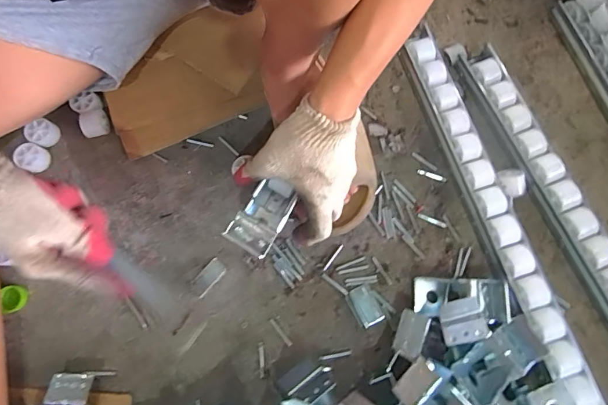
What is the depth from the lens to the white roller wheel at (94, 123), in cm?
56.3
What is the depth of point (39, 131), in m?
0.55
